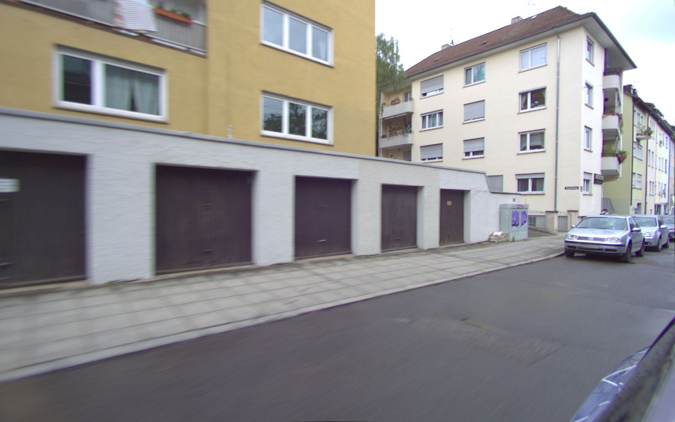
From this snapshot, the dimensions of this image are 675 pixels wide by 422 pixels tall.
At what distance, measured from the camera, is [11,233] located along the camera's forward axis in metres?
5.36

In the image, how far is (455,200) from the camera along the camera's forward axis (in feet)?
44.3

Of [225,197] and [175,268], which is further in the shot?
[225,197]

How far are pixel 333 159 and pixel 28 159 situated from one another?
19.9 feet

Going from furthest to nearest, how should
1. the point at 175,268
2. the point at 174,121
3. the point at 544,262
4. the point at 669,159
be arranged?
1. the point at 669,159
2. the point at 544,262
3. the point at 174,121
4. the point at 175,268

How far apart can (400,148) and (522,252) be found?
24975 mm

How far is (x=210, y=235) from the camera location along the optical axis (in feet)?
24.1

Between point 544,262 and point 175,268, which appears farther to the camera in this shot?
point 544,262

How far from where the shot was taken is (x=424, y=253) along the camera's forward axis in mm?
10837

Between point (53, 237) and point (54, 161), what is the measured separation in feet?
3.91

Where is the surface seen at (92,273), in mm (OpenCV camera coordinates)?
(-4021, 1071, 5843)

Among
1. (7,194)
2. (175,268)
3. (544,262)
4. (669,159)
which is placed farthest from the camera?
(669,159)

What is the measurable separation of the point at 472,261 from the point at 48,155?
32.1ft

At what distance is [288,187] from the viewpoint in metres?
8.29

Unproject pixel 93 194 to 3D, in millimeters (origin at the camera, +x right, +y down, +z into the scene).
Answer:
(-4004, -206, 5833)

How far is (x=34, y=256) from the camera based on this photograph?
219 inches

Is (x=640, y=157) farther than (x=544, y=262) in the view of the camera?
Yes

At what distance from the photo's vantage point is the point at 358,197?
982 cm

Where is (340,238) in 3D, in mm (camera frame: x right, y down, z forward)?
(214, 854, 9670)

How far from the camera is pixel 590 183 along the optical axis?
971 inches

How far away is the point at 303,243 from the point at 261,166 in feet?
7.31

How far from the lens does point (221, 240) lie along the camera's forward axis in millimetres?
7489

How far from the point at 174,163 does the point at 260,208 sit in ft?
6.61
